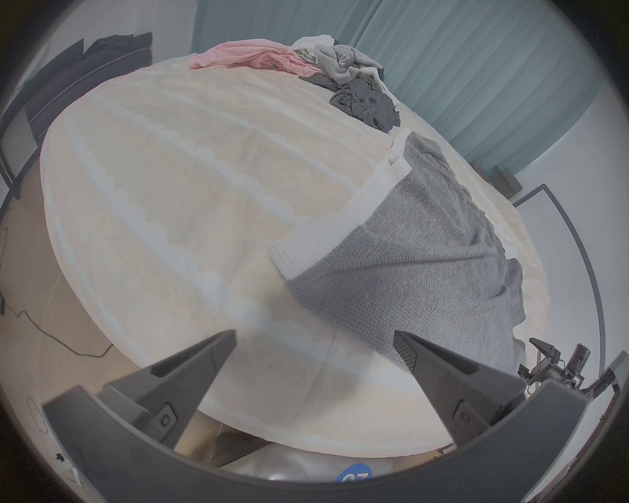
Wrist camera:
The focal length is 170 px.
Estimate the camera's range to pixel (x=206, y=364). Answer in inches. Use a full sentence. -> Looking through the camera, pixel (x=206, y=364) is about 2.4 inches away.
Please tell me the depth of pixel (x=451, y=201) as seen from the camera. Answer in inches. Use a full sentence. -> The distance from the camera to pixel (x=451, y=201) is 9.5 inches.
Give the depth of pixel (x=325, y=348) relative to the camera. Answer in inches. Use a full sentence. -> The image puts pixel (x=325, y=348) at a depth of 4.1 inches.
